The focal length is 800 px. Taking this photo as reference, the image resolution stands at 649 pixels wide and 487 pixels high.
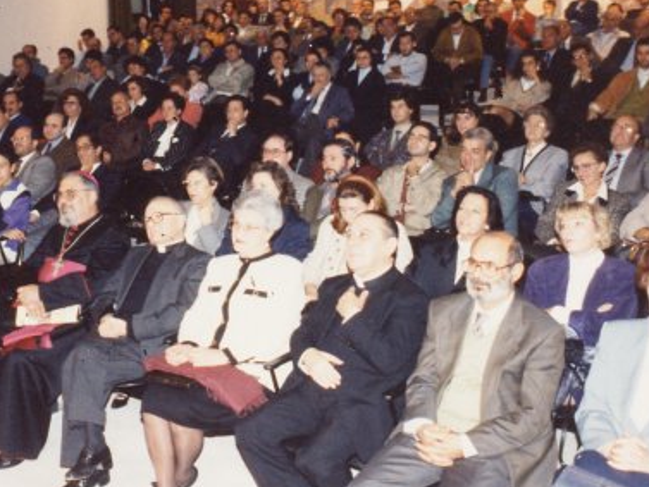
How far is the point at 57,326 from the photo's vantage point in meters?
3.74

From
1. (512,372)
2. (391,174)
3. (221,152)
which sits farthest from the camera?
(221,152)

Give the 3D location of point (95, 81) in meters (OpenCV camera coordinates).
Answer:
(-2.72, -1.92, 9.23)

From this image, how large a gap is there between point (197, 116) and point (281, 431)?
4885 millimetres

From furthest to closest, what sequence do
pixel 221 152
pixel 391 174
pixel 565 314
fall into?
pixel 221 152 → pixel 391 174 → pixel 565 314

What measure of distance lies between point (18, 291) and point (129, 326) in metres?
0.80

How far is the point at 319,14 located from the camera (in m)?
13.5

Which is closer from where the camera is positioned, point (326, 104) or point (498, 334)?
point (498, 334)

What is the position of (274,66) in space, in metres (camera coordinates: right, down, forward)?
(-0.55, -1.95, 8.69)

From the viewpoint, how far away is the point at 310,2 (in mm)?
13588

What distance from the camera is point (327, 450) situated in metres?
2.97

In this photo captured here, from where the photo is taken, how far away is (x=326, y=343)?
10.4 ft

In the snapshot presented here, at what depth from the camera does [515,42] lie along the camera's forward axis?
34.6 ft

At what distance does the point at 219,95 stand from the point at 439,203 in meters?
3.94

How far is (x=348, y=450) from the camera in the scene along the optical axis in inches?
118

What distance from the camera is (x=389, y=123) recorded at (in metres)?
8.13

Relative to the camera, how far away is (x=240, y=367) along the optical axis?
328 centimetres

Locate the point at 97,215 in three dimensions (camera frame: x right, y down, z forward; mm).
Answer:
(-1234, -148, 4252)

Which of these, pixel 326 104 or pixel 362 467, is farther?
pixel 326 104

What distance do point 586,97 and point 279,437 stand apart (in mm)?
5682

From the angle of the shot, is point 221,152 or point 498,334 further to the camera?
point 221,152

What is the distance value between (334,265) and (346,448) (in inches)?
51.2

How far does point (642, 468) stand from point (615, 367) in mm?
326
